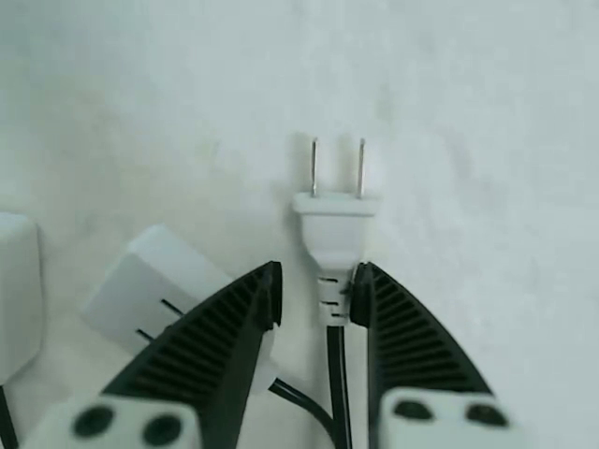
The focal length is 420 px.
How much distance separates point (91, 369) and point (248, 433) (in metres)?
0.06

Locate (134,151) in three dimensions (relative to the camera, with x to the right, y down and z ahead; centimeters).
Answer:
(-5.0, -2.1, 13.4)

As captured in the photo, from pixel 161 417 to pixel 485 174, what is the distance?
10.5cm

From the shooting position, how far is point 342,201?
0.416ft

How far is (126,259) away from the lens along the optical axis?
13.7 cm

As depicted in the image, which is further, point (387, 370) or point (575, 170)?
point (575, 170)

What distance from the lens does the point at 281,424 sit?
147 mm

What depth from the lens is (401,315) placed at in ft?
0.34

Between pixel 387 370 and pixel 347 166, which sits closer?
pixel 387 370

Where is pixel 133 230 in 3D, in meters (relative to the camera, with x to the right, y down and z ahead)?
(-0.053, 0.004, 0.141)

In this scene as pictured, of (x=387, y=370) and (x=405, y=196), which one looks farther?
(x=405, y=196)

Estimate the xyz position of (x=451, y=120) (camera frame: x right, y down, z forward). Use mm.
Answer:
(45, -28, 122)

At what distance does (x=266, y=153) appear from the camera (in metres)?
0.13

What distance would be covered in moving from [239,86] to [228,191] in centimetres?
3.2

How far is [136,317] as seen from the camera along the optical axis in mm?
141

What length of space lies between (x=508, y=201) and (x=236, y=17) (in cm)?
9.6

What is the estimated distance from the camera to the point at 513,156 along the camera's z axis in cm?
12.3

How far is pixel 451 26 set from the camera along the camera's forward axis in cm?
11.6

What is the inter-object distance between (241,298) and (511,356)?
0.298 feet

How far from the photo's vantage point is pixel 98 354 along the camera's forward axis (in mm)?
154

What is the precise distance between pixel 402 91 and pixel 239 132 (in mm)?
49
